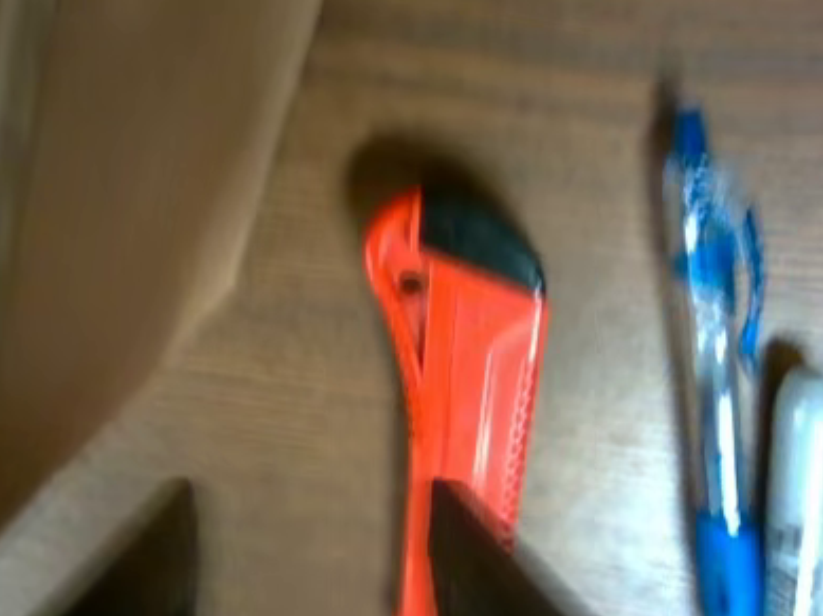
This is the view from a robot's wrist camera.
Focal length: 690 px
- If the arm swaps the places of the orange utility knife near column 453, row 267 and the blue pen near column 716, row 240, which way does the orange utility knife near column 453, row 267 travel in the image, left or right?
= right
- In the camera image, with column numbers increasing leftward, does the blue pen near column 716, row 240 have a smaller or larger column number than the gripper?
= smaller
